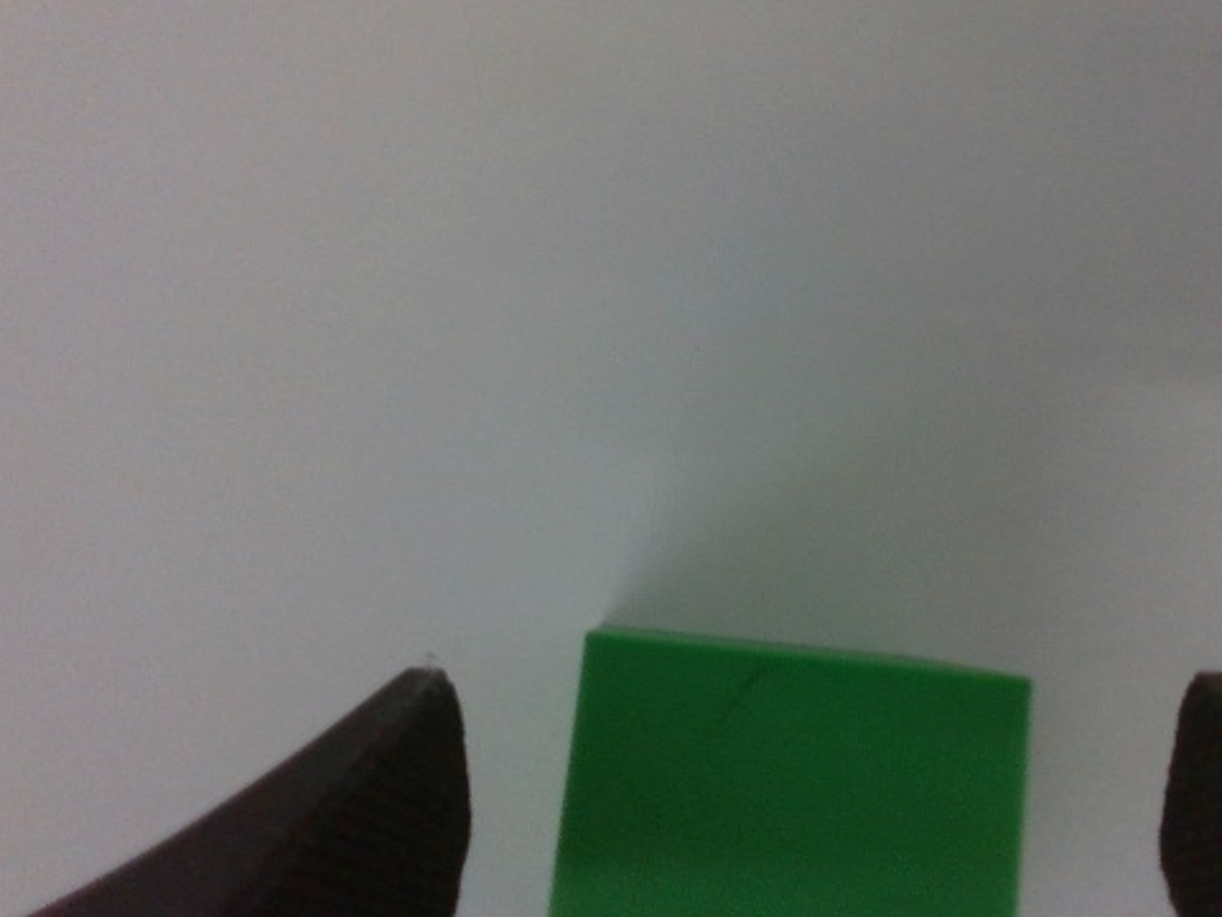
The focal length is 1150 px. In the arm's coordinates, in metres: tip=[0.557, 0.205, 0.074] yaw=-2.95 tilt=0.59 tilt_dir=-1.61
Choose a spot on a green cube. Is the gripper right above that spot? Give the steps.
Green cube: at (793, 775)
Where the gripper would land: (777, 769)
Offset right in the picture ≈ 0.002 m
Offset up in the picture ≈ 0.000 m
Picture right, in the arm's axes = (cos(yaw), sin(yaw)) = (cos(-2.95), sin(-2.95)) = (-0.982, -0.190)
Picture up, in the arm's axes = (-sin(yaw), cos(yaw)) = (0.190, -0.982)
Move = offset right × picture right + offset up × picture up = 0.002 × (-0.982, -0.190) + 0.000 × (0.190, -0.982) = (-0.002, 0.000) m
Target = tip + move = (0.557, 0.205) + (-0.002, 0.000) = (0.555, 0.205) m
Distance to move = √((-0.002)² + 0.000²) = 0.002 m
Lined up (within 0.02 m)? 0.002 < 0.02, so yes
